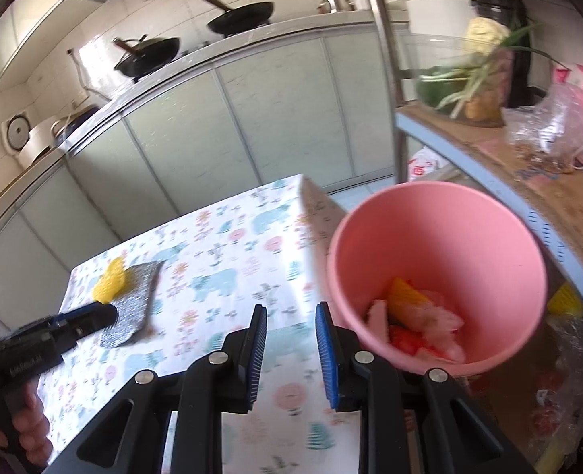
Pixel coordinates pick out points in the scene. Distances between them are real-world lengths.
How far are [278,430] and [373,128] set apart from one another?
1.05 m

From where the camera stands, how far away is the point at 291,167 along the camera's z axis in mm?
995

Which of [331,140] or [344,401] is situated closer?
[344,401]

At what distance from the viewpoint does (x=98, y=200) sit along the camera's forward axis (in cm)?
88.4

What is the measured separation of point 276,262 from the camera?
0.857 ft

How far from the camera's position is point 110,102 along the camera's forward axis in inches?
25.19

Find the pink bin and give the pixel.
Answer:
[438,239]

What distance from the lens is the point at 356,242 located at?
0.26 metres

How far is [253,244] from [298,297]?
0.328 ft

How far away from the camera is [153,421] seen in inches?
1.86

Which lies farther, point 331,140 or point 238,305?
point 331,140

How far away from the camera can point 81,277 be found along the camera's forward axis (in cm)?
36.7

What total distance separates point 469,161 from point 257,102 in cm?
74.5

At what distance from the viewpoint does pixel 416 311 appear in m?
0.30

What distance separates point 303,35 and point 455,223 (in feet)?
2.62

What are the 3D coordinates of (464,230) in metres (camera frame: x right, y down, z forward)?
(0.224, -0.010, 0.265)

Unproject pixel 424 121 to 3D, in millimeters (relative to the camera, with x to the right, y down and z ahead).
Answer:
(232, -204, 354)

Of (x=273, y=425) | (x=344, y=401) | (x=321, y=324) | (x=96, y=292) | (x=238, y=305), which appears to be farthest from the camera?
(x=96, y=292)
